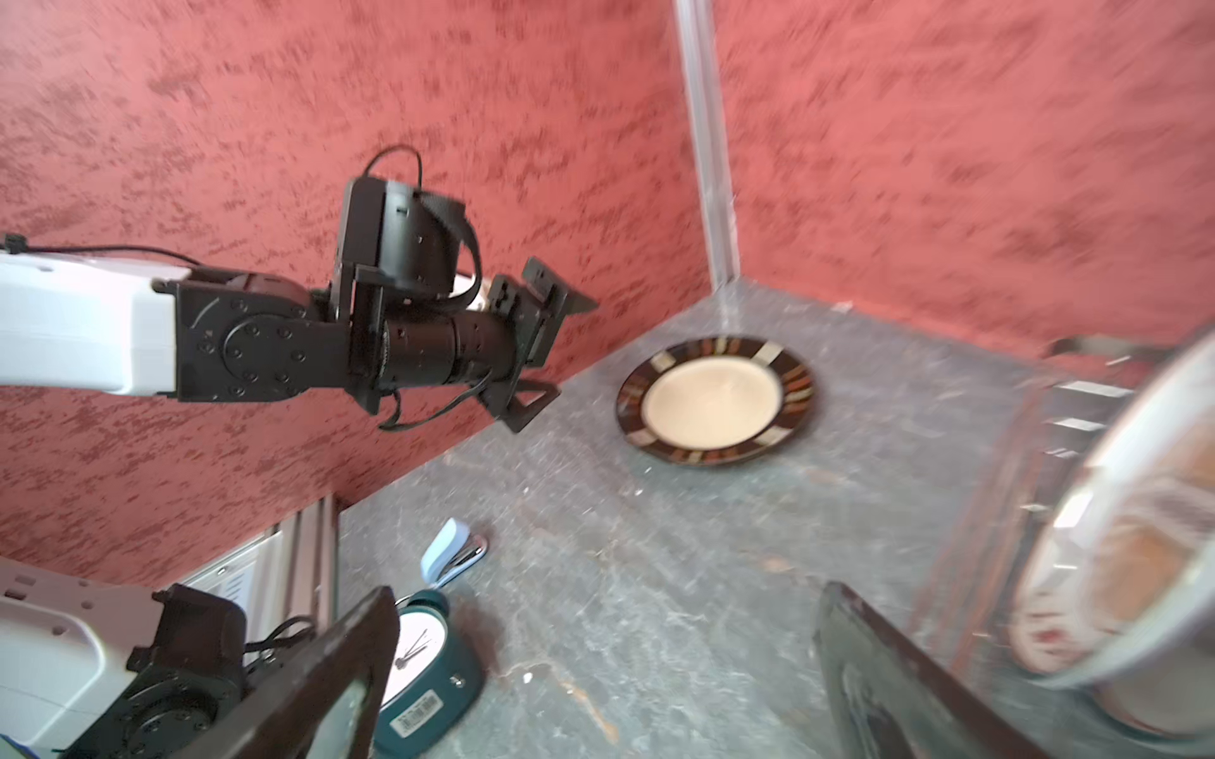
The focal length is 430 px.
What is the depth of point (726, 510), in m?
0.400
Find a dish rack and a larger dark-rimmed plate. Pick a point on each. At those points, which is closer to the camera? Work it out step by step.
Dish rack: pixel (1069, 409), depth ≈ 38.1 cm
Larger dark-rimmed plate: pixel (753, 357), depth ≈ 53.8 cm
Depths: 38.1 < 53.8
Answer: dish rack
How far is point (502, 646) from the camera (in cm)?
35.9
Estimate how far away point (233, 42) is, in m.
0.409
